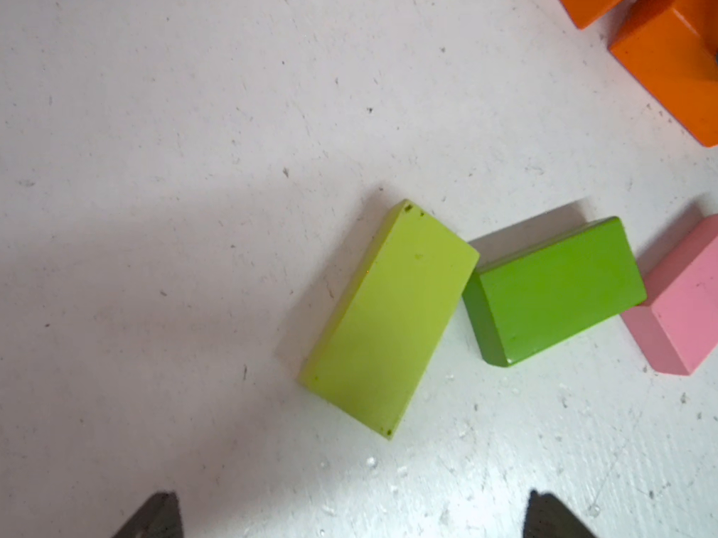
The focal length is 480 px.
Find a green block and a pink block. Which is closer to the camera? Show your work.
Green block: pixel (377, 343), depth: about 13.6 cm
Pink block: pixel (713, 275), depth: about 17.2 cm
Comparison: 13.6 < 17.2
Closer: green block
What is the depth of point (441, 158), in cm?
16.4
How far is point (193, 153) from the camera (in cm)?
14.2
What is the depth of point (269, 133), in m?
0.149
